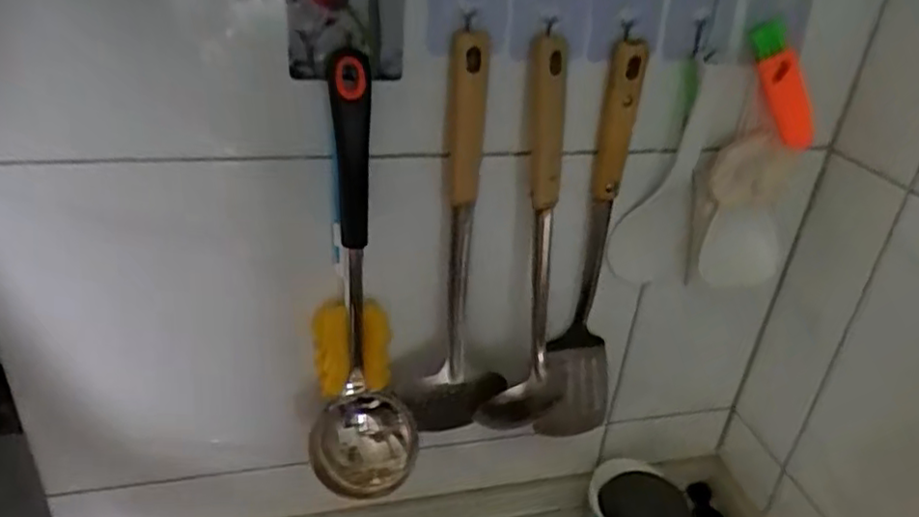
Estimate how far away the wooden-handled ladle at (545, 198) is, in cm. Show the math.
Edge pixels: (563, 37), (503, 430)
Actual span ≈ 30.9 cm
Span in pixels = √((563 − 503)² + (430 − 37)²) = 398 px
Focal length ≈ 670 px
Distance = focal length × actual span ÷ span in pixels = 670 × 30.9 ÷ 398 = 52.0 cm
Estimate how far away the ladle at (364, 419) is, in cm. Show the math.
Edge pixels: (359, 50), (356, 499)
Actual span ≈ 32.4 cm
Span in pixels = √((359 − 356)² + (499 − 50)²) = 449 px
Distance = focal length × actual span ÷ span in pixels = 670 × 32.4 ÷ 449 = 48.3 cm
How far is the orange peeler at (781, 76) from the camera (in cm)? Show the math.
Edge pixels: (765, 21), (802, 150)
Actual span ≈ 10.4 cm
Span in pixels = √((802 − 765)² + (150 − 21)²) = 134 px
Distance = focal length × actual span ÷ span in pixels = 670 × 10.4 ÷ 134 = 52.0 cm
